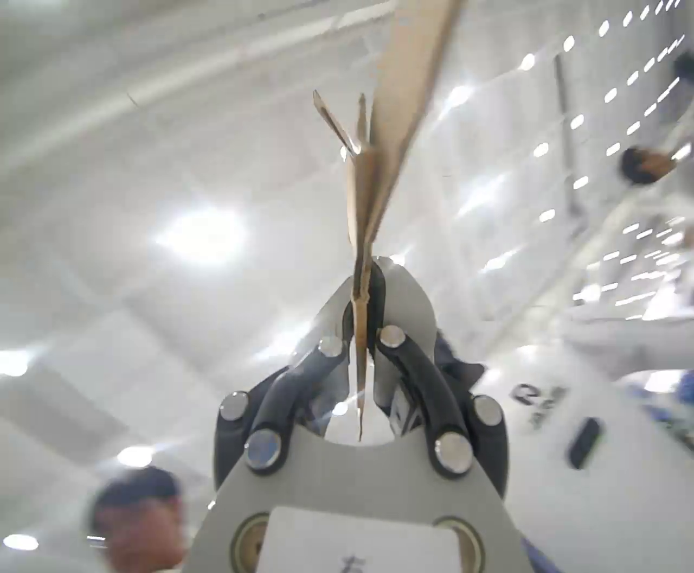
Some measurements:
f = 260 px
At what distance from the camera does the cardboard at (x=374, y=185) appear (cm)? 7.8 cm.
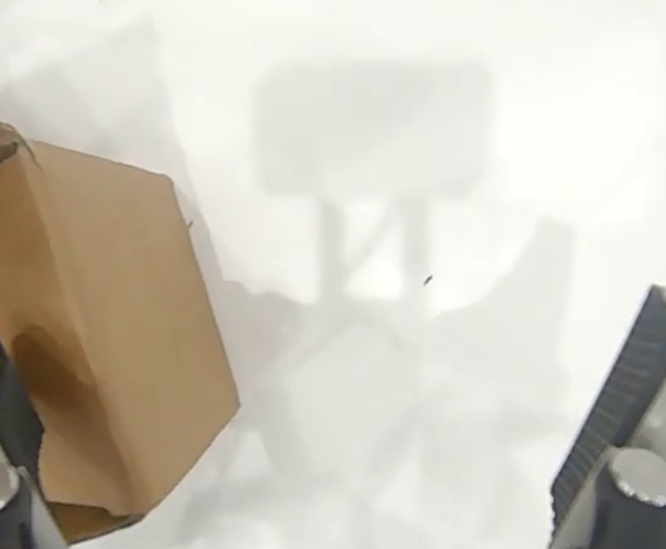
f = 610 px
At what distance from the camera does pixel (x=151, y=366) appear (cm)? 14.5 cm.
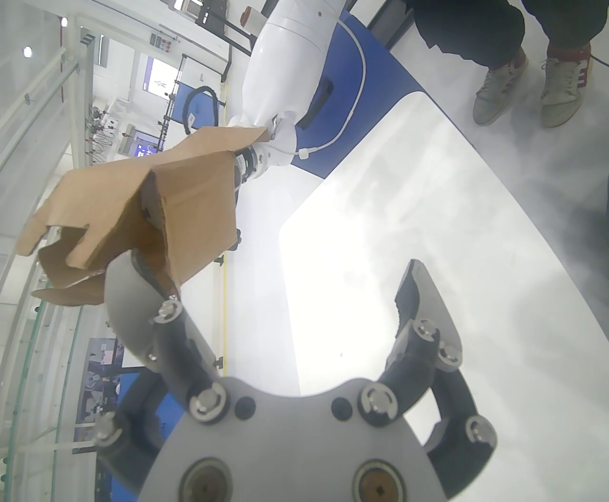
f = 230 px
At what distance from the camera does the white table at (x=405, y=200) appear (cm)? 46.0 cm.
